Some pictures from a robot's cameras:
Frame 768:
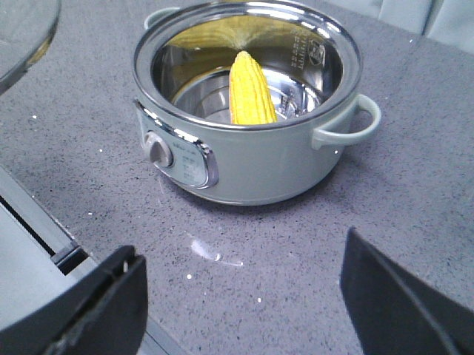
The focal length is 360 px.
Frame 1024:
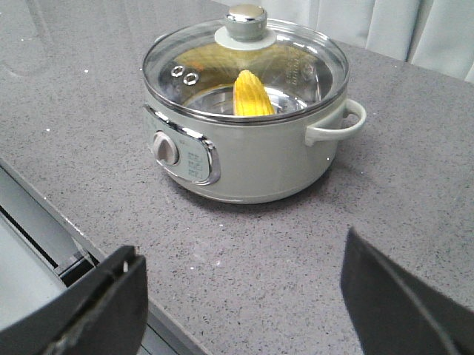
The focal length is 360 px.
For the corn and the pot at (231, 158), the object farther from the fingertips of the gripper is the corn.
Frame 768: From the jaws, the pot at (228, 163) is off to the left as seen in the photo.
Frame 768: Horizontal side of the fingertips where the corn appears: right
